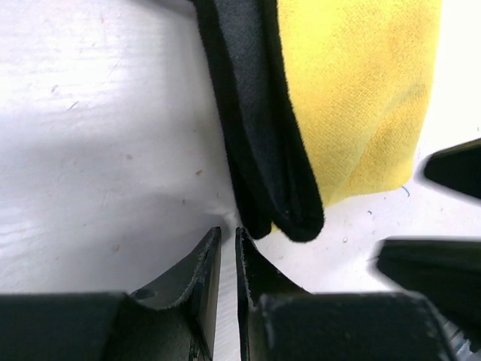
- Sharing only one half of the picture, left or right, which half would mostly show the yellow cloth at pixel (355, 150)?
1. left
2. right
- 2
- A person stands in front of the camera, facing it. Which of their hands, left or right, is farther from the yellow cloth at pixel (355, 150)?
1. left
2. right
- 2
